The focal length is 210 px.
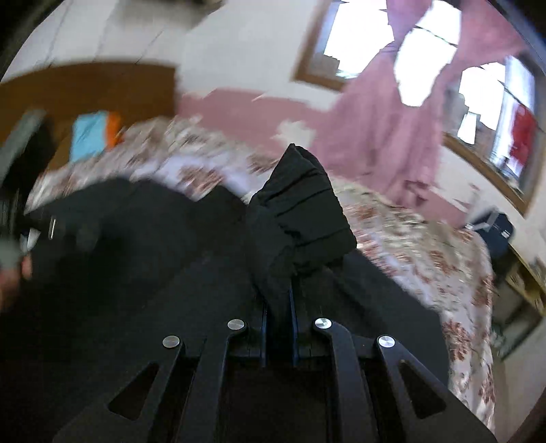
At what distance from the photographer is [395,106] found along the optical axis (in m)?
0.796

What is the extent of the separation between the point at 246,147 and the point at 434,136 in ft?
3.276

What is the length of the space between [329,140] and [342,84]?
35.0 centimetres

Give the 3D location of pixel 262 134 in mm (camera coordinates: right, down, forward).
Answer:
(-81, -585, 1180)

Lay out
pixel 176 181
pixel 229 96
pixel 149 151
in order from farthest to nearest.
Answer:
pixel 229 96 → pixel 149 151 → pixel 176 181

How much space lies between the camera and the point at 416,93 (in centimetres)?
76.4

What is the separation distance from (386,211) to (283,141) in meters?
0.706

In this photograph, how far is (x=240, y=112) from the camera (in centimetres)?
116.1

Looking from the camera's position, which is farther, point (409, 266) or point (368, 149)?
point (368, 149)

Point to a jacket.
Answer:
[304,211]

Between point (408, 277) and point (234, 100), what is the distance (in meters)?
1.324

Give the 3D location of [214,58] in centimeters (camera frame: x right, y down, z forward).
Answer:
(-41.9, -116.4, 101.0)

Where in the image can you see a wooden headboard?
[85,89]

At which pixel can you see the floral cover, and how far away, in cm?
[427, 256], 71.6 cm

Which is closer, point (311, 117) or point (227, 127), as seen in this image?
point (311, 117)

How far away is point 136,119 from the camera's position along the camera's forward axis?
37.32 inches

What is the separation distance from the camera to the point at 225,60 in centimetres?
100.4

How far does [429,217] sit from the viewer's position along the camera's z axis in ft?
3.203

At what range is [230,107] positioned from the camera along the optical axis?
3.804 feet

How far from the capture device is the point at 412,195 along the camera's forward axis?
3.068 feet
